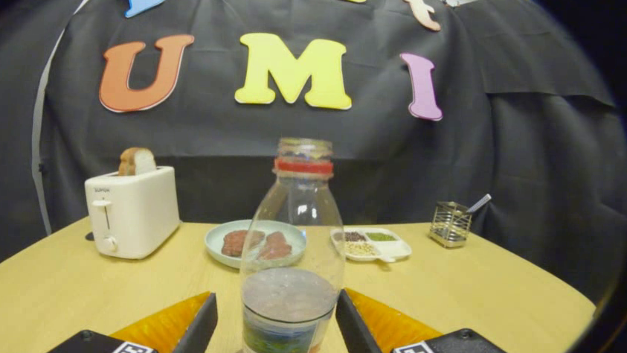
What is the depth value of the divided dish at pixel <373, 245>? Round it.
about 48 cm
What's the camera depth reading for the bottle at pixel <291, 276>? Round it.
about 10 cm
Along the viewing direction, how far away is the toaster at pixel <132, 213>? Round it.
about 30 cm
